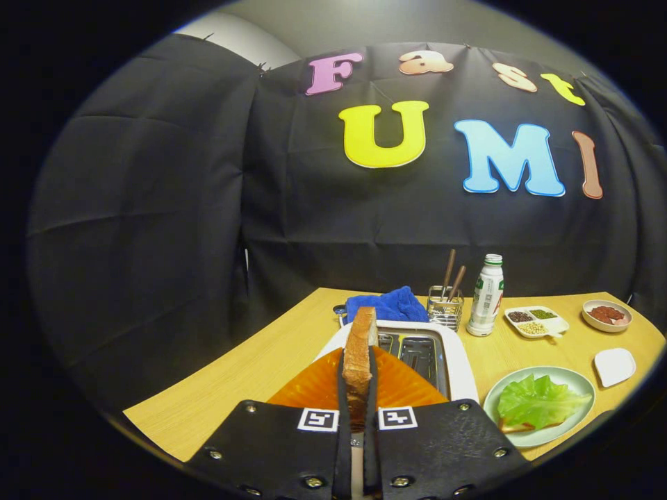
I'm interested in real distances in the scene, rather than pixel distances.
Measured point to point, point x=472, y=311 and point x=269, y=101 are 118.5 centimeters apart.
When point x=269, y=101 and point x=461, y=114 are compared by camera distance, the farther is point x=269, y=101.
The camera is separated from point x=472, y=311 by 41.3 centimeters.
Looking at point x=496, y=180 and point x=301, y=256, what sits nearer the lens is point x=496, y=180.
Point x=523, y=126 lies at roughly 43.4 centimeters from the camera.
